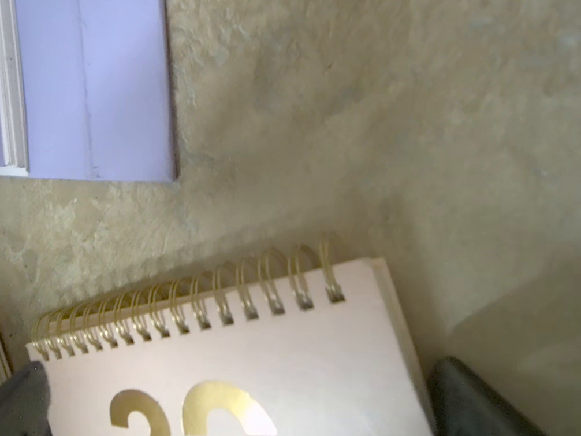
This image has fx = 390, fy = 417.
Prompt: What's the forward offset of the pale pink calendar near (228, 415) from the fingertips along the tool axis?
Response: 0.007 m.

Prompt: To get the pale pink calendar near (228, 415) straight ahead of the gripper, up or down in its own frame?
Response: Down.

